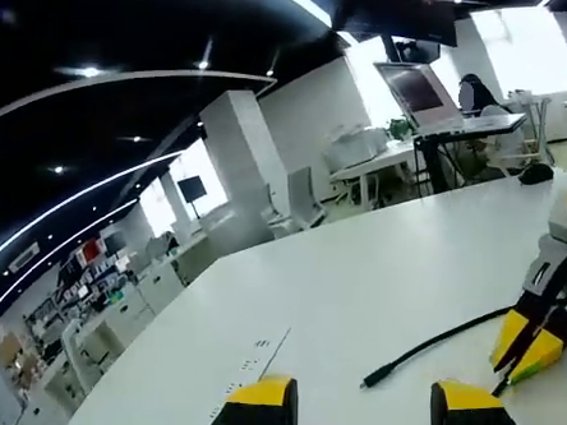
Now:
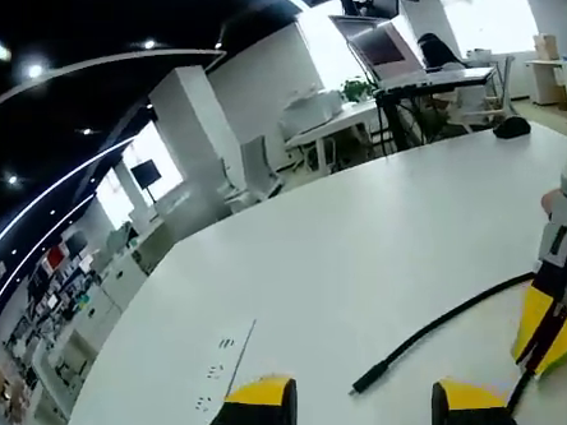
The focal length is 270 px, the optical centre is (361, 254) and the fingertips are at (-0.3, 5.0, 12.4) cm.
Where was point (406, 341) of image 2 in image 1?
[415, 348]
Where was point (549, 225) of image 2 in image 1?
[536, 261]
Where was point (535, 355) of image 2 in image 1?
[513, 367]
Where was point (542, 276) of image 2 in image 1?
[522, 302]
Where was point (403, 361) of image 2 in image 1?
[408, 364]
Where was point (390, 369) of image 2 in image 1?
[396, 370]
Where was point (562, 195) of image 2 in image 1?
[550, 237]
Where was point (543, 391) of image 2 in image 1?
[518, 396]
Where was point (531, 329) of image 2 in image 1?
[507, 345]
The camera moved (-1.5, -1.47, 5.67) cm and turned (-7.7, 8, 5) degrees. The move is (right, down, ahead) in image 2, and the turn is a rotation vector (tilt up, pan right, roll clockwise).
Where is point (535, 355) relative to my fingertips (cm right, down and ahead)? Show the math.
Match in image 1: (513, 367)
Lens distortion: too large to triangulate
Depth ≈ 14.1 cm
Right of the camera ≈ 11.5 cm
Down from the camera ≈ 6.7 cm
From the fingertips = (right, down, depth) - fingertips = (11.5, 6.7, 14.1) - (-0.3, 5.0, 12.4) = (11.8, 1.7, 1.7) cm
If I closed now, would that point be between the fingertips? no
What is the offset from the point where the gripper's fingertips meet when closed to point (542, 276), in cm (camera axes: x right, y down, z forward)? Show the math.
Match in image 1: (522, 302)
Lens distortion: noticeable, but triangulation still works here
Without the rotation = (522, 302) rotated by (7.7, -8, -5) degrees = (475, 252)
Shift in x = 475 - 542 = -67 px
Pixels from centre = 475 - 361 = 114 px
Depth = (focal length * move right - pixels from centre * move ahead) / shift = (270 * (-1.5) - 114 * 5.67) / (-67) = (-405 - 646.38) / (-67) = -1051.38 / (-67) = 15.7 cm
Right of the camera ≈ 12.6 cm
Down from the camera ≈ 1.5 cm
From the fingertips = (right, down, depth) - fingertips = (12.6, 1.5, 15.7) - (-0.3, 5.0, 12.4) = (12.9, -3.5, 3.3) cm
If I closed now, would that point be between the fingertips? no
